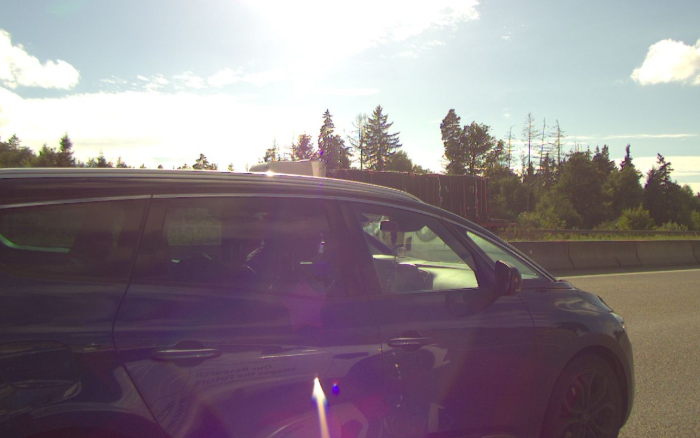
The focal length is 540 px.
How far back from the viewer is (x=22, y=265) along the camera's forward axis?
2533 mm

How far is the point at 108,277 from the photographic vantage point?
1.81 metres

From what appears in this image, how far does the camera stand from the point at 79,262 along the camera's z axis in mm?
1854

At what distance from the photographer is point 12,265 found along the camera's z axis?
2.53 meters

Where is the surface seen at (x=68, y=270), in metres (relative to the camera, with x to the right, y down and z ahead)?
(-0.97, 0.17, 1.79)

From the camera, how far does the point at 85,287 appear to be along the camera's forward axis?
1763 mm

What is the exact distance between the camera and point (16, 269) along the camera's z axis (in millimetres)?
2519

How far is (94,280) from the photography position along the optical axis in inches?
69.0

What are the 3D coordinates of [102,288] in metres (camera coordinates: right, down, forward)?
(-0.83, 0.22, 1.74)

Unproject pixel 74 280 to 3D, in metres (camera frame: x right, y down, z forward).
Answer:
(-0.95, 0.20, 1.80)

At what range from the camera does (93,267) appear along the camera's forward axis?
1.85 meters

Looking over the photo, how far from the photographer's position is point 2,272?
2440mm
